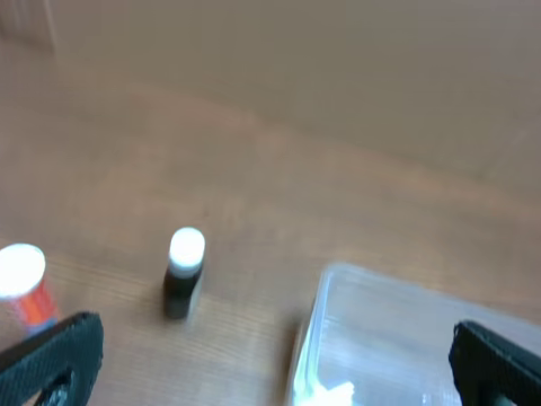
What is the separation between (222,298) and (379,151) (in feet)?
1.37

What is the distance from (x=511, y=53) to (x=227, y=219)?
471mm

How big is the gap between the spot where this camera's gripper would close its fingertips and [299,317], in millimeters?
342

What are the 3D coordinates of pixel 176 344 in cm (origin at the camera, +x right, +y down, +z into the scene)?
(-9.5, 14.3, 37.1)

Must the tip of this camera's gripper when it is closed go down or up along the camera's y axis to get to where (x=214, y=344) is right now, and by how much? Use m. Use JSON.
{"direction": "down", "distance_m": 0.113}

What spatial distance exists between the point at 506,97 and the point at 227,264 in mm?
501

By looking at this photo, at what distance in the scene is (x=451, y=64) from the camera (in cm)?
54.5

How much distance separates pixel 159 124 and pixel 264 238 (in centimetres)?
26.1

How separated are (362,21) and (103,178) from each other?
42.3cm

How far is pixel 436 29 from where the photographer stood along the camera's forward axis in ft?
1.69

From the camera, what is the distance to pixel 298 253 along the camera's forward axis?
481 mm

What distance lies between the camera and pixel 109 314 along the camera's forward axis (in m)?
0.38

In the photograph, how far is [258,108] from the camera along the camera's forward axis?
655 mm

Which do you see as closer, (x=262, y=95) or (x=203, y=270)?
(x=203, y=270)

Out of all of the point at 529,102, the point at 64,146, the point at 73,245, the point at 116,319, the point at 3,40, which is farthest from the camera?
the point at 3,40

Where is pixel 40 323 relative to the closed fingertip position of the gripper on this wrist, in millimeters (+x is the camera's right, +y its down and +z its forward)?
(-183, 61, 195)

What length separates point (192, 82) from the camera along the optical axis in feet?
2.10

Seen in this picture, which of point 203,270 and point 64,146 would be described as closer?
point 203,270

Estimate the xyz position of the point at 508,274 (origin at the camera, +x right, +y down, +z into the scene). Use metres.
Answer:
(0.360, 0.108, 0.544)

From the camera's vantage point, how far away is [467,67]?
54.4 cm

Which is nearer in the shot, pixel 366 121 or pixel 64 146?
pixel 64 146

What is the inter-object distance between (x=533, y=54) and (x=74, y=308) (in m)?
0.68

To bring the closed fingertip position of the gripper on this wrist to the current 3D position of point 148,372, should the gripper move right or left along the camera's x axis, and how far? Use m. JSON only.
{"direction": "left", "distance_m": 0.117}

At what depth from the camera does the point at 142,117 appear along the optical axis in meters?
0.59

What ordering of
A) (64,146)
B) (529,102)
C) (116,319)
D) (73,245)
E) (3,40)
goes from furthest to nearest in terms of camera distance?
(3,40) → (529,102) → (64,146) → (73,245) → (116,319)

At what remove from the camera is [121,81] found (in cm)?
63.9

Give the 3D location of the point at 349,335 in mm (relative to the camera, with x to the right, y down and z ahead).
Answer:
(92, 153, 420)
